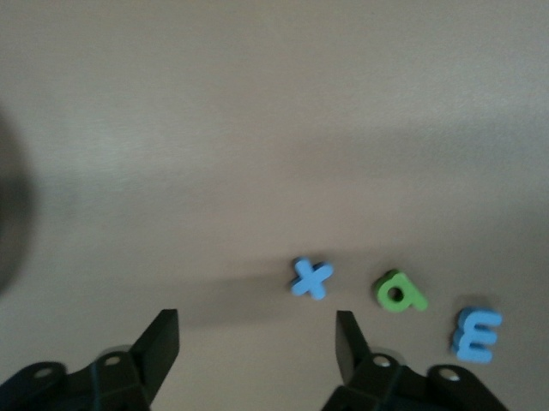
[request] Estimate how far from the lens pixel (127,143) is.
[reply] It's about 21.3 cm away.
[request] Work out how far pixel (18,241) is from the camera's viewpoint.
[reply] 22.6 cm from the camera.
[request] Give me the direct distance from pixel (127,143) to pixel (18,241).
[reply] About 10.4 cm, straight-line.
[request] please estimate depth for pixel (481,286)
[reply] That's 22.4 cm.
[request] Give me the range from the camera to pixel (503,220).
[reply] 21.6 cm.
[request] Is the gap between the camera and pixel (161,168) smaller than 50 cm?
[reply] Yes
